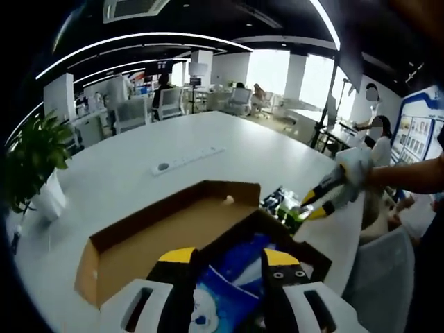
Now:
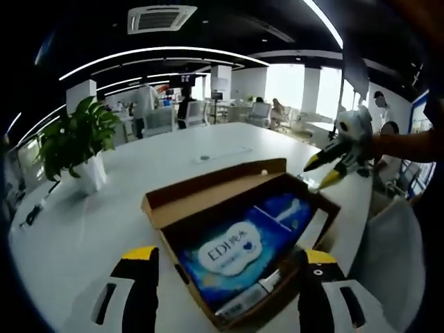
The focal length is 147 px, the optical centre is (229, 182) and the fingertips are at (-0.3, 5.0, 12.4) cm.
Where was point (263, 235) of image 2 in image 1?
[220, 304]
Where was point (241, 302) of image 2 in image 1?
out of view
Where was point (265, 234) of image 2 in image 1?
[222, 302]
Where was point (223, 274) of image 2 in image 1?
out of view
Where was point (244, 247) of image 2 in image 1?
[197, 322]
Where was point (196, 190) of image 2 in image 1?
[143, 227]
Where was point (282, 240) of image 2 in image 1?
[244, 308]
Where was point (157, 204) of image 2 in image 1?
[104, 246]
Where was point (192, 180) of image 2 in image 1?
[136, 214]
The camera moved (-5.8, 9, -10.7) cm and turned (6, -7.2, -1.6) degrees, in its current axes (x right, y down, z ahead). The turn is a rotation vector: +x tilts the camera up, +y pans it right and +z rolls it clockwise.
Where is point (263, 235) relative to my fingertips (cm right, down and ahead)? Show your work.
Match in image 1: (220, 304)
Lens distortion: too large to triangulate
Estimated depth ≈ 23.6 cm
Right of the camera ≈ 5.9 cm
Down from the camera ≈ 9.1 cm
From the fingertips = (right, down, depth) − fingertips = (5.9, 9.1, 23.6) − (-0.3, 5.0, 12.4) = (6.2, 4.1, 11.2) cm
Is that point where the fingertips would close? no
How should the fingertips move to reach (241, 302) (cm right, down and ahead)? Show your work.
Match in image 1: out of view, so can't triangulate
Estimated depth ≈ 14.8 cm
Right of the camera ≈ 1.5 cm
Down from the camera ≈ 16.1 cm
From the fingertips = (right, down, depth) − fingertips = (1.5, 16.1, 14.8) − (-0.3, 5.0, 12.4) = (1.8, 11.1, 2.4) cm
Is that point where the fingertips would close? no
